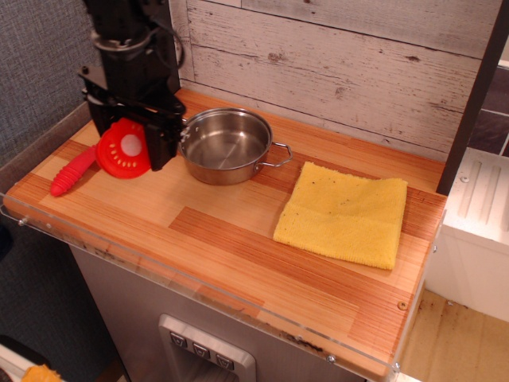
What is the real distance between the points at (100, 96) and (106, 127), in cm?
2.7
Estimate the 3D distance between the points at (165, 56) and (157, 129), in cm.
5.9
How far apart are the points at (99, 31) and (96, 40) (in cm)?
0.8
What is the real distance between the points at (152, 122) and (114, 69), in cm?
4.7
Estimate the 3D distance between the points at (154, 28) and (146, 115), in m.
0.067
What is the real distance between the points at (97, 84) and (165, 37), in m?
0.066
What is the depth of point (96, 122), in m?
0.406
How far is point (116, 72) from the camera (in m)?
0.356
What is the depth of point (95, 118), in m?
0.402
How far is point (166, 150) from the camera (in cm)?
40.6
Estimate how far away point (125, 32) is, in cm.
33.1
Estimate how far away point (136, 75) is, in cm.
35.6
